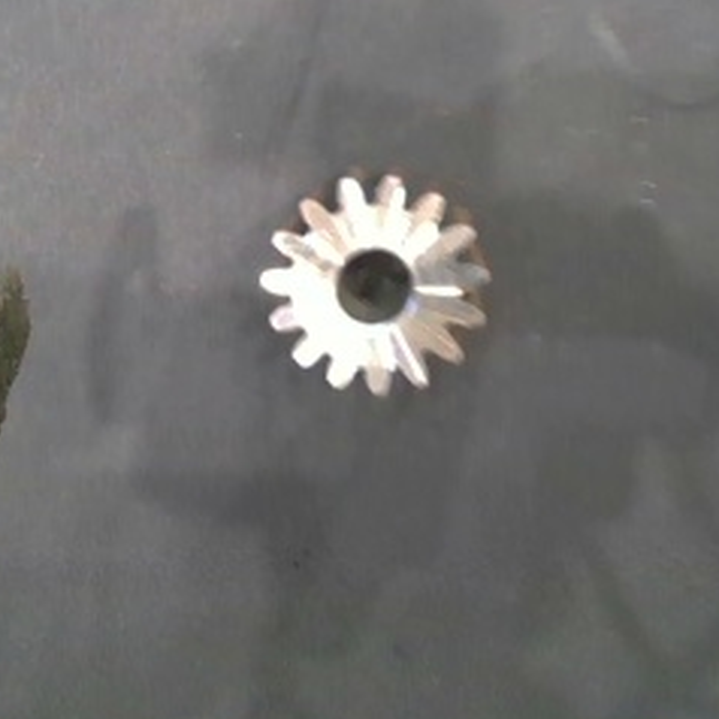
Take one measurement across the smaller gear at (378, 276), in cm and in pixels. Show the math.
Actual span ≈ 3.9 cm
Edge pixels: (326, 374), (423, 193)
Span in pixels = sqrt((423 - 326)^2 + (374 - 193)^2) = 205 px
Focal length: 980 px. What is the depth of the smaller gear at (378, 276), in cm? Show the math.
Depth = focal length * actual span / span in pixels = 980 * 3.9 / 205 = 18.6 cm
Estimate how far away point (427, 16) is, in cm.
19.5
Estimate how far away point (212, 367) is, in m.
0.22
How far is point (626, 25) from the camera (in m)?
0.19
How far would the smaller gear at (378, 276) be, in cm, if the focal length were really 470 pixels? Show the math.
Depth = focal length * actual span / span in pixels = 470 * 3.9 / 205 = 8.9 cm
